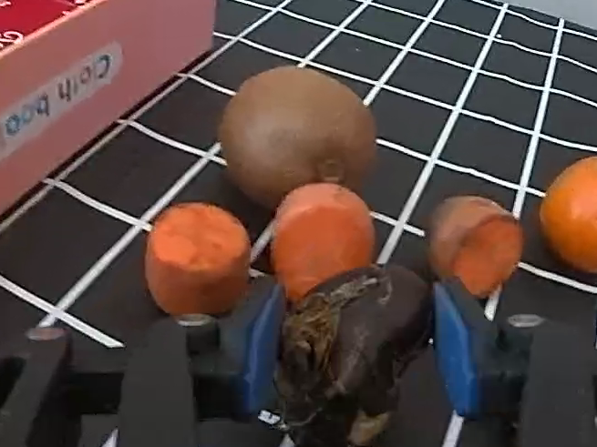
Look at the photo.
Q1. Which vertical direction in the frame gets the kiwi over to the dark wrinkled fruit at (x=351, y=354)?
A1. down

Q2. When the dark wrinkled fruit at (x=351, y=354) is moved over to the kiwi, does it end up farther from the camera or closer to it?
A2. farther

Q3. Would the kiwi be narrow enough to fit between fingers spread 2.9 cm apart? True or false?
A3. false

